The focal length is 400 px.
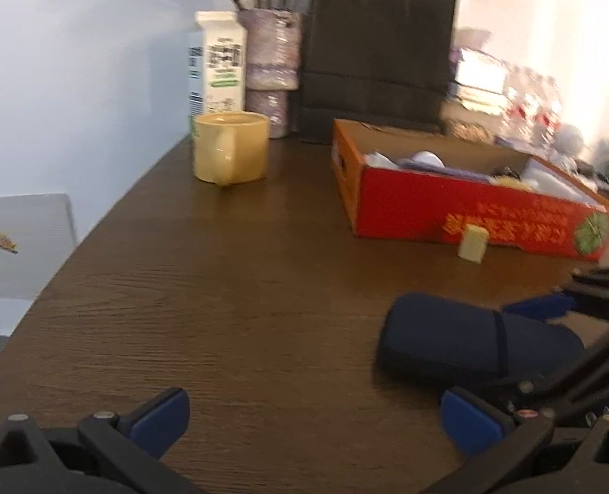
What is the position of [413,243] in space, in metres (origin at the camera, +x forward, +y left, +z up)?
(0.377, -0.106, 0.004)

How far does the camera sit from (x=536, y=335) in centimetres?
21.5

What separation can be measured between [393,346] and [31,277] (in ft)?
3.723

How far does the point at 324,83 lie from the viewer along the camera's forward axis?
665mm

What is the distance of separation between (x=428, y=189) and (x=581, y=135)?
0.693 metres

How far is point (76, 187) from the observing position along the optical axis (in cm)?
85.2

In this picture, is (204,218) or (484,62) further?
(484,62)

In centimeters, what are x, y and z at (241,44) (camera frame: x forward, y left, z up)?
(59.4, 10.5, 34.1)

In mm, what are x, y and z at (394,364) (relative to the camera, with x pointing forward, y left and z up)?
(215, -51, -66)

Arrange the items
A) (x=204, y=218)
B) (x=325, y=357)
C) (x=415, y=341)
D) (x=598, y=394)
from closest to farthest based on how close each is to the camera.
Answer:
1. (x=598, y=394)
2. (x=415, y=341)
3. (x=325, y=357)
4. (x=204, y=218)

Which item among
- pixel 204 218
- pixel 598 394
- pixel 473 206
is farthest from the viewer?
pixel 204 218

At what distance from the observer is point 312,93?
2.212 ft

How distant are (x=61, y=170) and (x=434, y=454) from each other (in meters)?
0.981

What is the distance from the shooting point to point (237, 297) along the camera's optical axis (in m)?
0.283

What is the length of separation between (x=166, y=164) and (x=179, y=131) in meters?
0.285

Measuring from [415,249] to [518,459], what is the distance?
1.018 feet

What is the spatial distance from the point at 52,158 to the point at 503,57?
106.8cm

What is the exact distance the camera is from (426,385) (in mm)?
216

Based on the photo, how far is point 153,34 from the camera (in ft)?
2.304

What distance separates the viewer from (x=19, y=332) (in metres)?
0.227

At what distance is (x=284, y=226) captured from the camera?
0.392 meters

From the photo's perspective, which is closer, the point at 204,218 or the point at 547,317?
the point at 547,317

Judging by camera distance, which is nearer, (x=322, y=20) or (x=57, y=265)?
(x=322, y=20)
